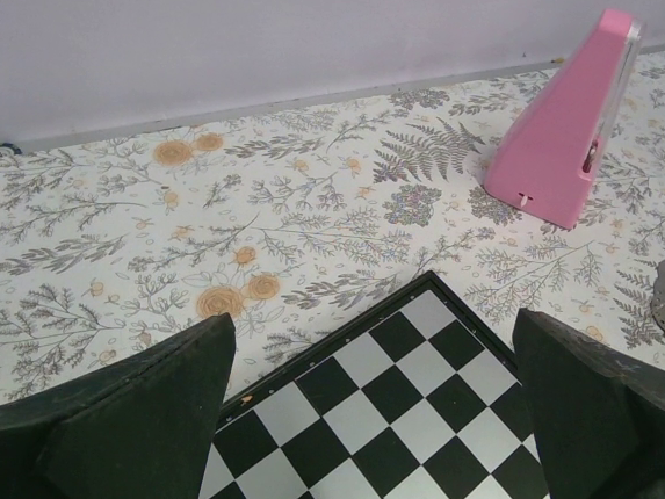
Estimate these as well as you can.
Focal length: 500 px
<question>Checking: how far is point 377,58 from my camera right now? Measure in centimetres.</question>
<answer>It's roughly 64.0 cm from the lens.</answer>
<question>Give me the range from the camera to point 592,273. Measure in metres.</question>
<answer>It's about 0.480 m away.</answer>
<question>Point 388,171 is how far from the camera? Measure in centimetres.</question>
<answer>About 55.5 cm.</answer>
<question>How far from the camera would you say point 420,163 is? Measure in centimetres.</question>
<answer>Estimated at 56.5 cm.</answer>
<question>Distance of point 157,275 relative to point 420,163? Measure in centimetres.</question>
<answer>Just about 30.2 cm.</answer>
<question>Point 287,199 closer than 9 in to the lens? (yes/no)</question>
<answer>No</answer>
